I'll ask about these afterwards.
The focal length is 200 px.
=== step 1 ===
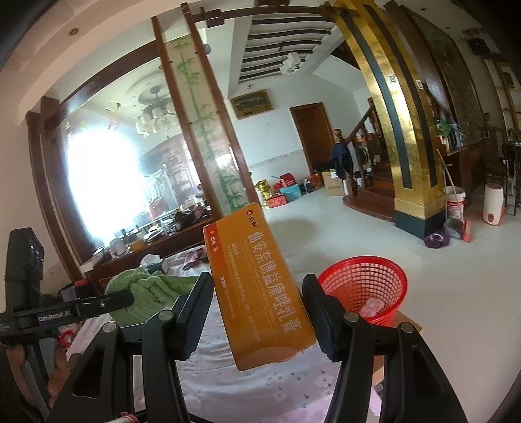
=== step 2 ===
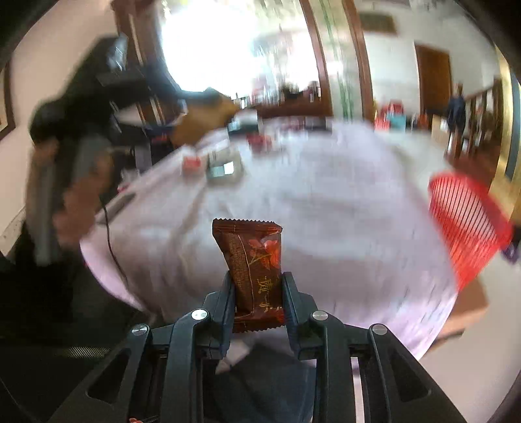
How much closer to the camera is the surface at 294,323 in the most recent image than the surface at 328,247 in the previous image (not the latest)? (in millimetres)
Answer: 1981
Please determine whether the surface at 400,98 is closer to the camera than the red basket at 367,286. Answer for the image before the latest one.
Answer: No.
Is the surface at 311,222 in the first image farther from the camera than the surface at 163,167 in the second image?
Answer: Yes.
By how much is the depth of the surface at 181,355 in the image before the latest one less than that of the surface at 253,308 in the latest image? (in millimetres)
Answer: 45
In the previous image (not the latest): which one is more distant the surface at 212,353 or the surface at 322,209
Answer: surface at 322,209
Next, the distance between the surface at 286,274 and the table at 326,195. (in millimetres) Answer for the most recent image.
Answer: 229
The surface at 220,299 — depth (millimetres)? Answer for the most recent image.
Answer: 91
